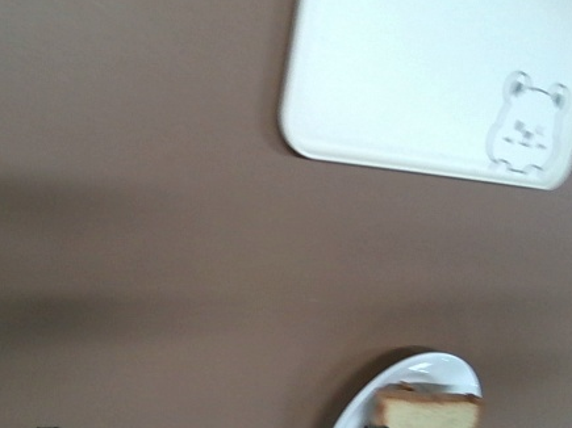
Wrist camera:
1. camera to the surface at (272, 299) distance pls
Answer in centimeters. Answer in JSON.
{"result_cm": 43.2}
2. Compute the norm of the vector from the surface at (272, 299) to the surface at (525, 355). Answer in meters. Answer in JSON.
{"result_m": 0.412}
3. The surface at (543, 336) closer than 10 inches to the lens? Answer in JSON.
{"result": false}
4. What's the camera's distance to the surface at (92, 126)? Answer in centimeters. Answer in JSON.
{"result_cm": 32.3}
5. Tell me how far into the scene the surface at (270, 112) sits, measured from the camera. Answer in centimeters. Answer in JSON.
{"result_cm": 38.9}
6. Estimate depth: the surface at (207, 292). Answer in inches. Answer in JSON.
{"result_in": 15.6}
